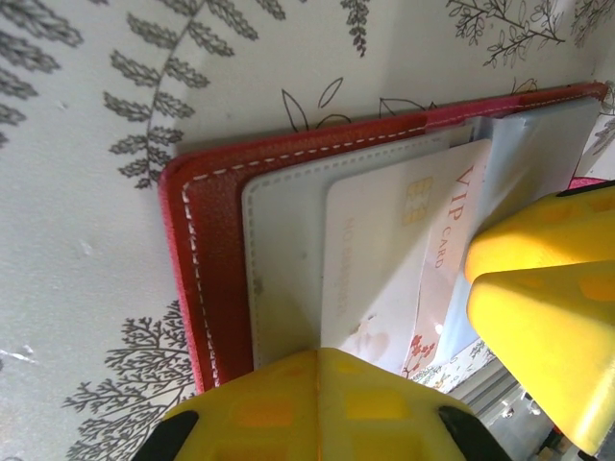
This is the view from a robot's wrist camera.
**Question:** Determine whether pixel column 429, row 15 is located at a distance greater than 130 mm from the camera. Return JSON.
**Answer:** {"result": false}

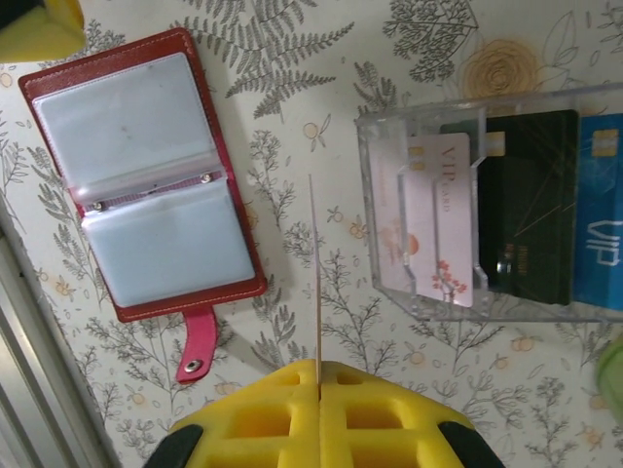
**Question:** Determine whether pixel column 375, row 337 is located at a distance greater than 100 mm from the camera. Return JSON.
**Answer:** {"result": true}

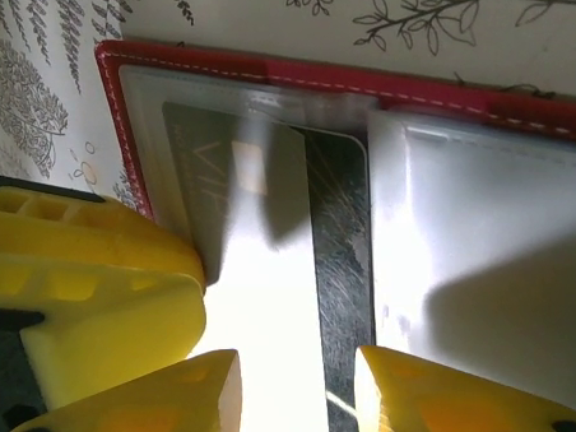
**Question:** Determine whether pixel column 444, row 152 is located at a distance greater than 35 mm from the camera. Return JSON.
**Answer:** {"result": true}

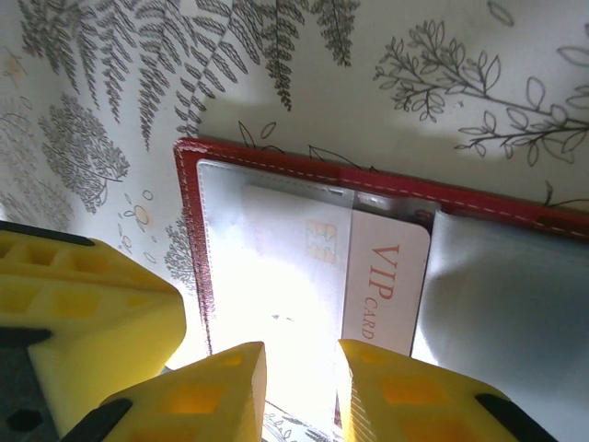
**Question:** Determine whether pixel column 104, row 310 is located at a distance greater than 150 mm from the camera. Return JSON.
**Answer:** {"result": false}

